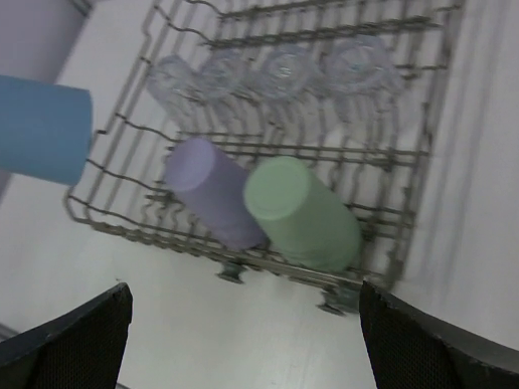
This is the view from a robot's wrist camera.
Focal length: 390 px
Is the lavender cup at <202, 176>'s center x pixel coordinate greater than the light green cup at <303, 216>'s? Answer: no
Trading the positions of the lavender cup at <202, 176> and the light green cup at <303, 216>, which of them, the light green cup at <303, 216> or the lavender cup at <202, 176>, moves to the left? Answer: the light green cup
